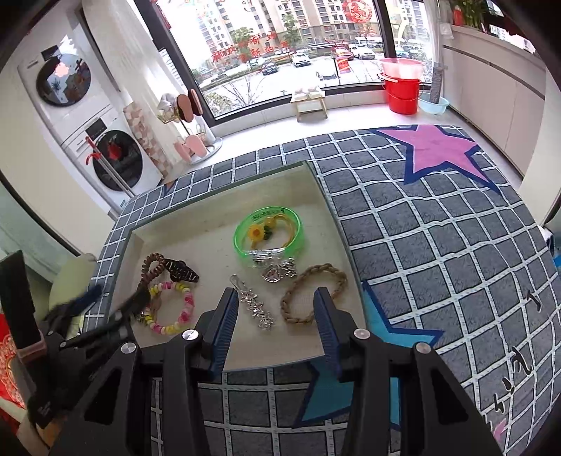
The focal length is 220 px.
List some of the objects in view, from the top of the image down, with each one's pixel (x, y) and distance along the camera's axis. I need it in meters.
1. red bucket: [403, 94]; 1.137 m
2. white washing machine: [110, 132]; 1.105 m
3. beige rectangular tray: [199, 233]; 0.274 m
4. yellow flower hair tie: [257, 233]; 0.229 m
5. green plastic bracelet: [240, 234]; 0.232 m
6. black hair clip: [178, 271]; 0.222 m
7. silver hair clip: [274, 273]; 0.200 m
8. brown coiled hair tie: [148, 275]; 0.229 m
9. brown braided bracelet: [341, 276]; 0.181 m
10. silver hair clip: [247, 297]; 0.197 m
11. colorful beaded bracelet: [186, 313]; 0.202 m

